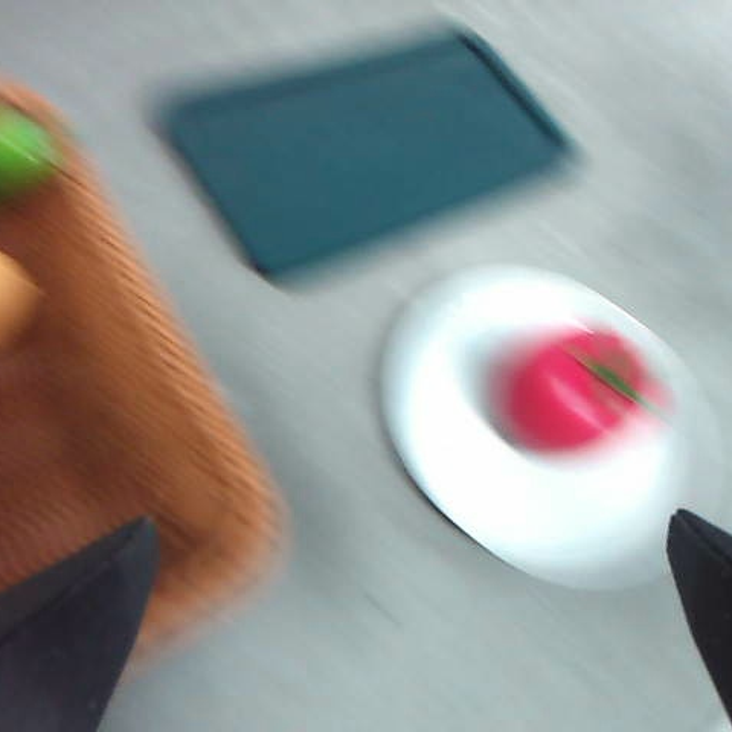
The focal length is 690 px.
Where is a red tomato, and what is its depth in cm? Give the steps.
Pixel: (558, 403)
Endpoints: (501, 423), (636, 355)
Size in the image = √((636 - 501)² + (423 - 355)²) = 151 px
Physical size ≈ 8.0 cm
Depth = focal length · physical size / size in the image = 690 · 8.0 / 151 = 36.6 cm
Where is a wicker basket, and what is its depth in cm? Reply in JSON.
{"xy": [93, 427], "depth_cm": 33.0}
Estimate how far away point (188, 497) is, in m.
0.308
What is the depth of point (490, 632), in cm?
34.4
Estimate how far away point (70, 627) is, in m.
0.096
